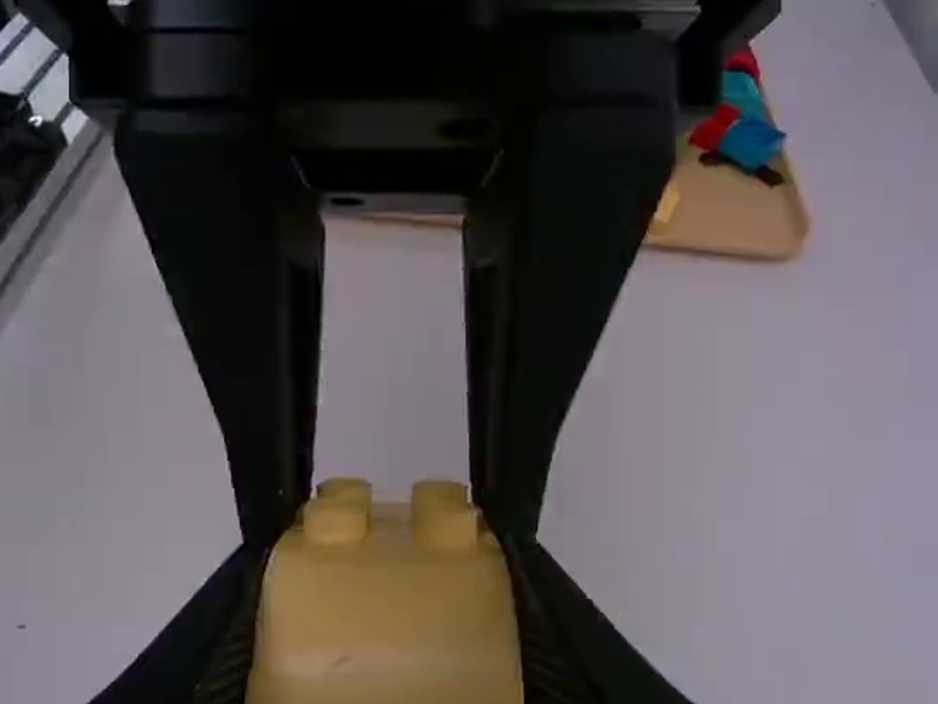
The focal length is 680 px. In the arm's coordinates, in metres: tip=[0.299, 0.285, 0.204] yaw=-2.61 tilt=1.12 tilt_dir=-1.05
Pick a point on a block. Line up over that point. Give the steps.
Block: pixel (387, 642)
Spot straight below the gripper: (393, 578)
Offset right in the image ≈ -0.001 m
Offset up in the image ≈ -0.012 m
Image right, in the arm's axes = (cos(yaw), sin(yaw)) = (cos(-2.61), sin(-2.61)) = (-0.862, -0.507)
Image up, in the arm's axes = (-sin(yaw), cos(yaw)) = (0.507, -0.862)
Move = offset right × image right + offset up × image up = -0.001 × (-0.862, -0.507) + (-0.012) × (0.507, -0.862) = (-0.005, 0.011) m
New position = tip + move = (0.299, 0.285) + (-0.005, 0.011) = (0.294, 0.296) m
Length of the move = √((-0.005)² + 0.011²) = 0.012 m
Already lined up (within 0.02 m)? 0.012 < 0.02, so yes
